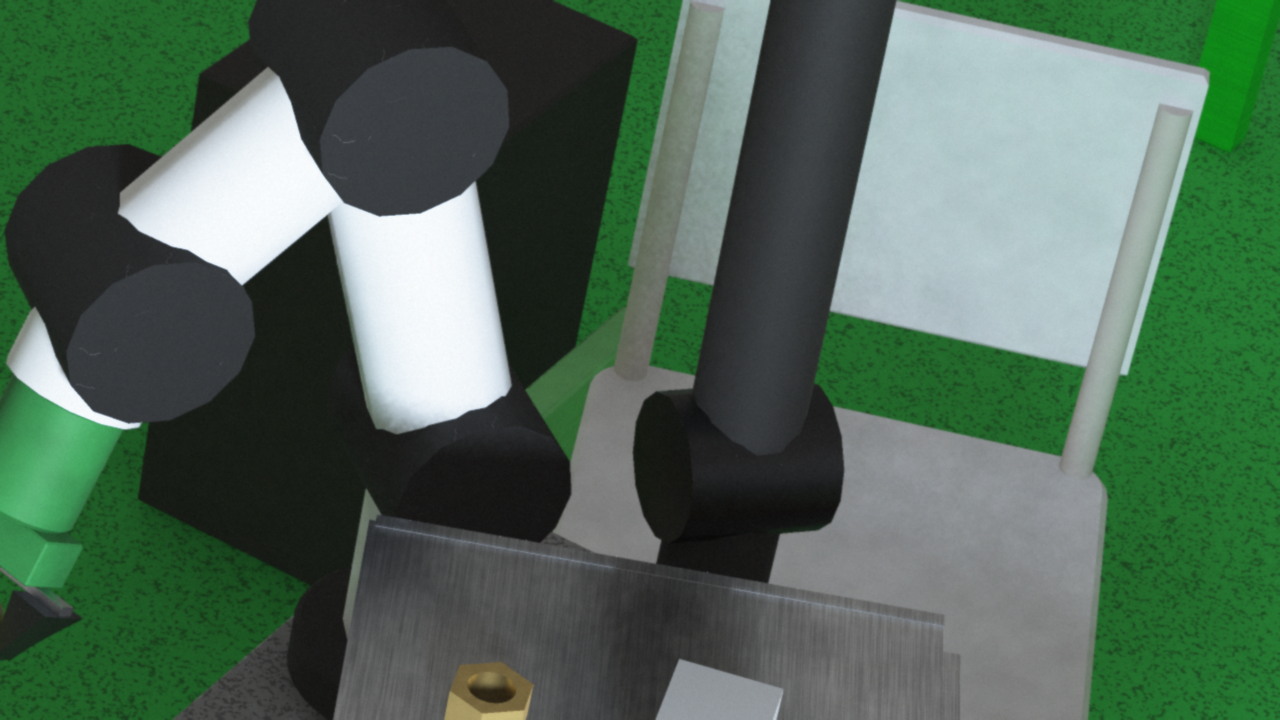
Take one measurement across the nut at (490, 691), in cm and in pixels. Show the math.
Physical size ≈ 4.1 cm
Edges: (450, 691), (531, 691)
Size in the image = 531 - 450 = 81 px
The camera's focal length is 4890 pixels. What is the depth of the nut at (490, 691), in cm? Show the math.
Depth = focal length · physical size / size in the image = 4890 · 4.1 / 81 = 247.5 cm
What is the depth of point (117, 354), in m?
2.680
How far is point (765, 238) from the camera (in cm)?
271.7
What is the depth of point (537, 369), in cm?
462.2
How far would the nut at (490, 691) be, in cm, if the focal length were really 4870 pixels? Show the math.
Depth = focal length · physical size / size in the image = 4870 · 4.1 / 81 = 246.5 cm
